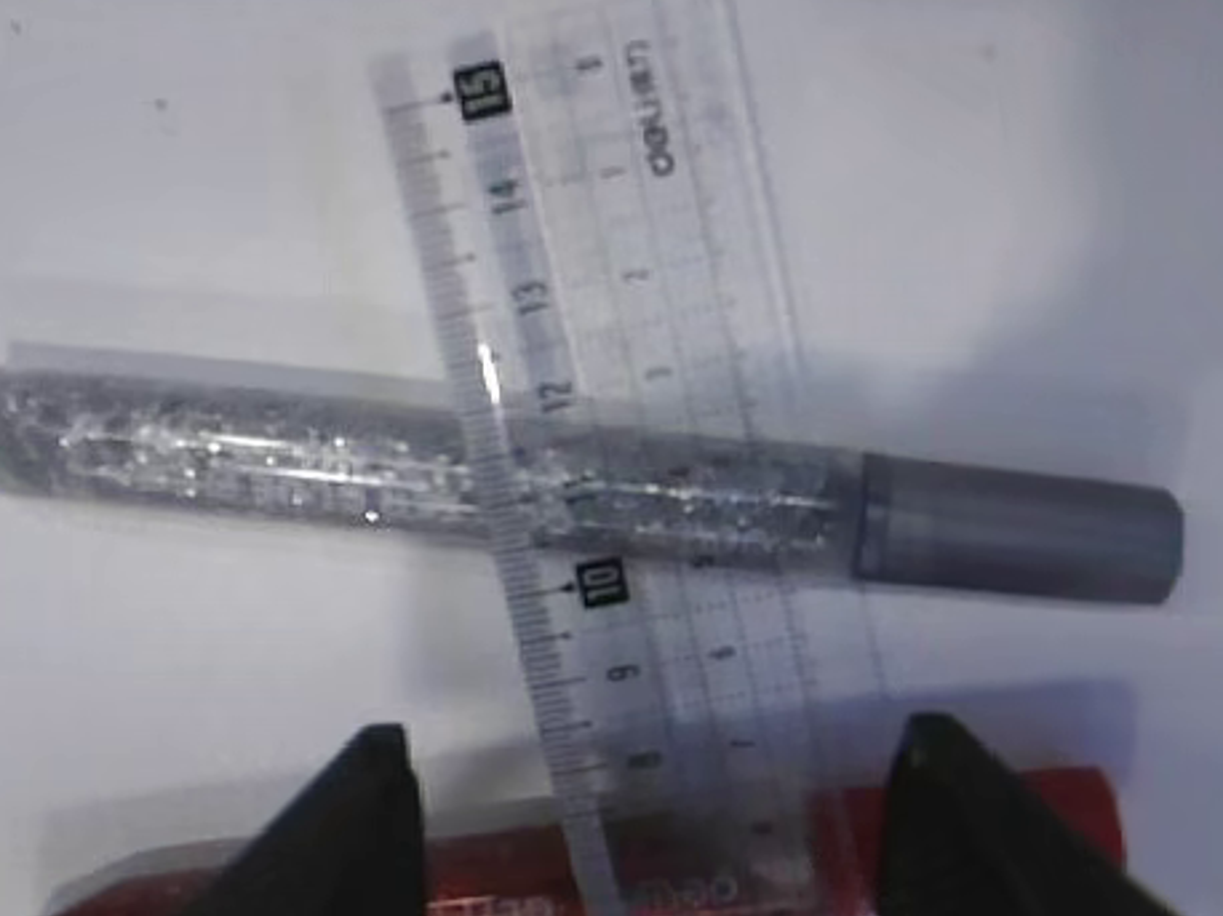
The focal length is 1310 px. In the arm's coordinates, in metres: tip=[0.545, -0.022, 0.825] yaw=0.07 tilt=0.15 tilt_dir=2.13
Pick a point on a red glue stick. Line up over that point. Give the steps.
Red glue stick: at (522, 893)
Going straight down, the gripper lands at: (653, 660)
Gap right in the image ≈ -0.014 m
Gap up in the image ≈ -0.026 m
Image right, in the arm's axes = (cos(yaw), sin(yaw)) = (cos(0.07), sin(0.07)) = (0.998, 0.070)
Image up, in the arm's axes = (-sin(yaw), cos(yaw)) = (-0.070, 0.998)
Move = gap right · image right + gap up · image up = -0.014 · (0.998, 0.070) + (-0.026) · (-0.070, 0.998) = (-0.012, -0.027) m
Target = tip + move = (0.545, -0.022) + (-0.012, -0.027) = (0.533, -0.049) m
Distance to move = √((-0.012)² + (-0.027)²) = 0.030 m
Lined up to begin with (within 0.02 m)? 0.030 ≥ 0.02, so no
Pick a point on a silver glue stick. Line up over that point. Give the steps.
Silver glue stick: at (548, 482)
Going straight down, the gripper lands at: (653, 660)
Gap right in the image ≈ -0.011 m
Gap up in the image ≈ 0.020 m
Image right, in the arm's axes = (cos(yaw), sin(yaw)) = (cos(0.07), sin(0.07)) = (0.998, 0.070)
Image up, in the arm's axes = (-sin(yaw), cos(yaw)) = (-0.070, 0.998)
Move = gap right · image right + gap up · image up = -0.011 · (0.998, 0.070) + 0.020 · (-0.070, 0.998) = (-0.012, 0.019) m
Target = tip + move = (0.545, -0.022) + (-0.012, 0.019) = (0.533, -0.003) m
Distance to move = √((-0.012)² + 0.019²) = 0.022 m
Lined up to begin with (within 0.02 m)? 0.022 ≥ 0.02, so no
